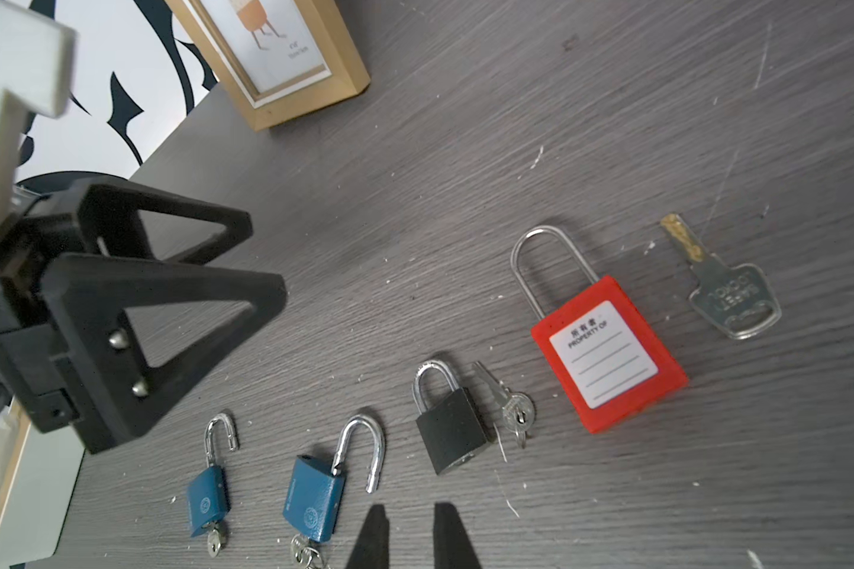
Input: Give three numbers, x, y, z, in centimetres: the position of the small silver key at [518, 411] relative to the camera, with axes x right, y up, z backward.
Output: (4.9, -5.0, -18.4)
